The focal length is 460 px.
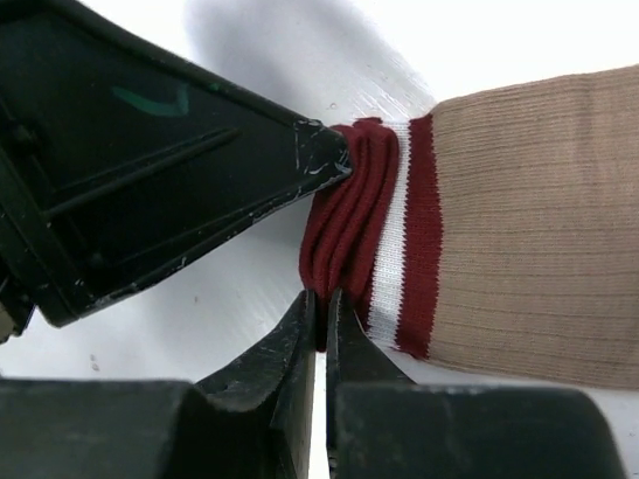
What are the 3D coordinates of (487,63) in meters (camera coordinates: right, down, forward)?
(0.047, -0.049, 0.127)

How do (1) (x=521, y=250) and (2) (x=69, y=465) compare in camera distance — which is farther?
(1) (x=521, y=250)

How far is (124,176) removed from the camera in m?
0.108

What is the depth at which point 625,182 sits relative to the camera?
11.0cm

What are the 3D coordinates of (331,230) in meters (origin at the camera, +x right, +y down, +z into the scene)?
(0.004, -0.003, 0.144)

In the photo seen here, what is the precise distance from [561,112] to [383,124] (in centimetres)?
5.1

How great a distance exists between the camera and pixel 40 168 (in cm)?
10.4

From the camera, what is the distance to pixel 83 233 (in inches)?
4.33

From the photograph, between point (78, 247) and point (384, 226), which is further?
point (384, 226)

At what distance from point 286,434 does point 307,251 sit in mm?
86

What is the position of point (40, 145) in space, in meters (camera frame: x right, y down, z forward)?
(-0.061, -0.021, 0.103)

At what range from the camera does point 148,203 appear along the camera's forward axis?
0.116 metres

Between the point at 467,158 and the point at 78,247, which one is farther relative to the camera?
the point at 467,158

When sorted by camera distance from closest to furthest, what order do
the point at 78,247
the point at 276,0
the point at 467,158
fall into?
the point at 78,247 < the point at 467,158 < the point at 276,0

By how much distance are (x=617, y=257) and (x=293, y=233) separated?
10.1 centimetres

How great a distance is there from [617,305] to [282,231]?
107 millimetres

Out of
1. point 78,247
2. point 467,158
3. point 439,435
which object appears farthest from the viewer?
point 467,158

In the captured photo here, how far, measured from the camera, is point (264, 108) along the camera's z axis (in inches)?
4.78

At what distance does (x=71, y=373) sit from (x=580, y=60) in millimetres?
266

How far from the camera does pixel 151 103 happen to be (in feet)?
0.362

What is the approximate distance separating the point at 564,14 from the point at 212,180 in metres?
0.101

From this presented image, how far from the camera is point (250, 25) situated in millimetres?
168

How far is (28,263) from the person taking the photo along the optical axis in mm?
96
